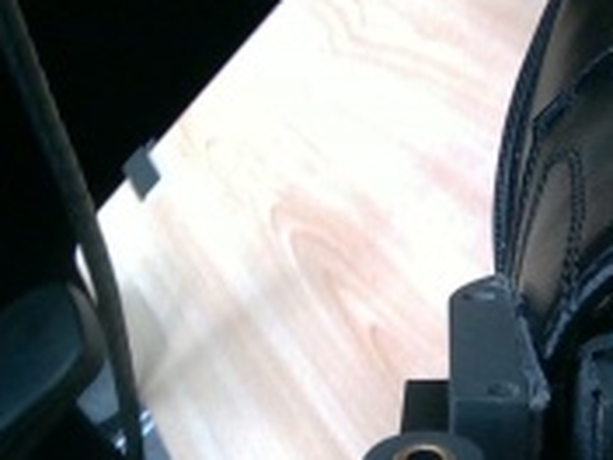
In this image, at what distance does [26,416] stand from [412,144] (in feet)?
0.82

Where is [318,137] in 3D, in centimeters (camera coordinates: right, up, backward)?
(0.9, 5.3, -45.3)

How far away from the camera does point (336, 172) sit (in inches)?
16.93

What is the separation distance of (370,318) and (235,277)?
0.353 ft

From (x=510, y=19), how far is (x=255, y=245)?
7.35 inches

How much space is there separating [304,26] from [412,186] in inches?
7.02

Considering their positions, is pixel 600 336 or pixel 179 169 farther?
pixel 179 169

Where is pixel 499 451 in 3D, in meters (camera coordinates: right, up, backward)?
(0.021, -0.024, -0.078)

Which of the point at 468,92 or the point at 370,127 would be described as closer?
the point at 468,92

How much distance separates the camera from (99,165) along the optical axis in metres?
0.64

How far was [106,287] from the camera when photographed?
390 mm

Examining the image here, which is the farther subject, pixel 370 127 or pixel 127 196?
pixel 127 196

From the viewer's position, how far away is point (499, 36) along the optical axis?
15.60 inches

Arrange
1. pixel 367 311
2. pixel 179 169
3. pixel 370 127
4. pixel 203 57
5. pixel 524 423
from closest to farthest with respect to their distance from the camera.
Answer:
pixel 524 423
pixel 367 311
pixel 370 127
pixel 179 169
pixel 203 57

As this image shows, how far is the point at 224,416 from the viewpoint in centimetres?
39.8

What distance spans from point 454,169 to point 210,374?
17.1 cm

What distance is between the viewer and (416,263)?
1.186ft

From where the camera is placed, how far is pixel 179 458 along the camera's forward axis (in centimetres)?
40.6

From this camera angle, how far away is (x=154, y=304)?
18.91 inches

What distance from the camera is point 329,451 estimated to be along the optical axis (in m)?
0.34

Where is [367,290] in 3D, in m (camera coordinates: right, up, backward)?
(0.031, -0.030, -0.373)

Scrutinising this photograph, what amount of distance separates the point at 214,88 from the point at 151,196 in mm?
85

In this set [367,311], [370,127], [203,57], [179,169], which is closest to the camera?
[367,311]
